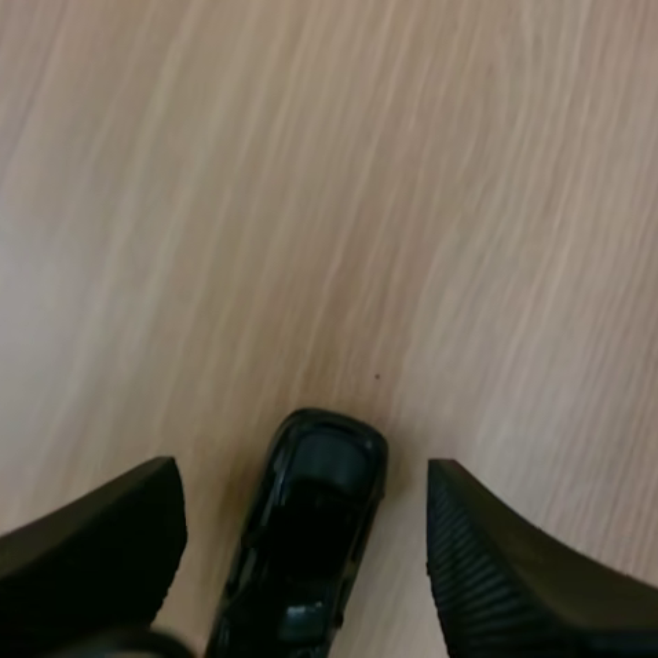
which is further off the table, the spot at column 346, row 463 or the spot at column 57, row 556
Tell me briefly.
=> The spot at column 57, row 556 is higher.
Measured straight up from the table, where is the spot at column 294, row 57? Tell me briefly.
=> Its height is 0.0 in.
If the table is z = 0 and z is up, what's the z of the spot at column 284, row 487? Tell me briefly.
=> It's 0.7 in up.
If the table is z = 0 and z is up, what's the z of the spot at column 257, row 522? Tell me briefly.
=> It's 0.6 in up.
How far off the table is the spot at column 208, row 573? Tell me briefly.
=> Its height is 0.0 in.
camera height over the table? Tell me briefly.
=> It's 5.3 in up.
